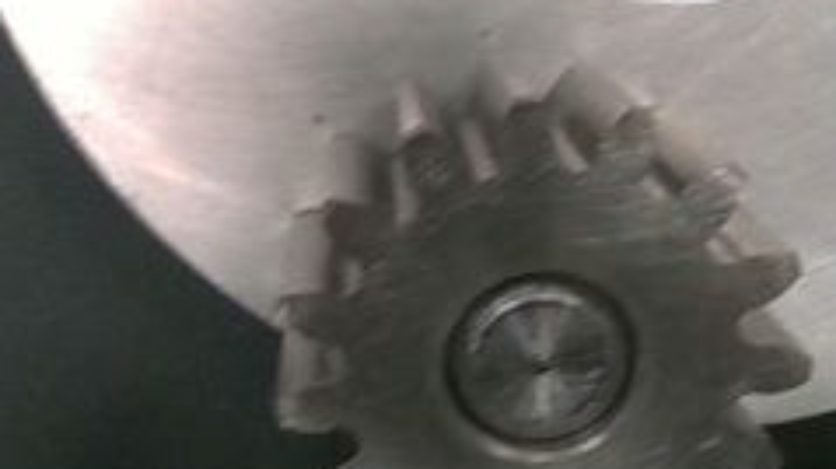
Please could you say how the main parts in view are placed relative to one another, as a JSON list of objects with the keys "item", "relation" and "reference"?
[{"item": "toothed gear", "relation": "on", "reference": "large metal disc"}, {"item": "round pin", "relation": "in the centre of", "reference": "toothed gear"}]

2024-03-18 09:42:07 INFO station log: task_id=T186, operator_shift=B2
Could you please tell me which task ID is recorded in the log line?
The task ID is T186.

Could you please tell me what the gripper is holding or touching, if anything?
No gripper fingers are visible in this view, so nothing can be seen being held or touched.

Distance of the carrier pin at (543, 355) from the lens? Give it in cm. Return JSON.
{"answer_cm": 10.3}

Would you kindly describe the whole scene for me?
This is a slightly blurry close-up of a grey metal gear with thick teeth, with a round metal pin at its centre. The gear sits against a large, shiny metal disc with a curved edge. A dark surface is visible beyond the disc, mainly on the left.

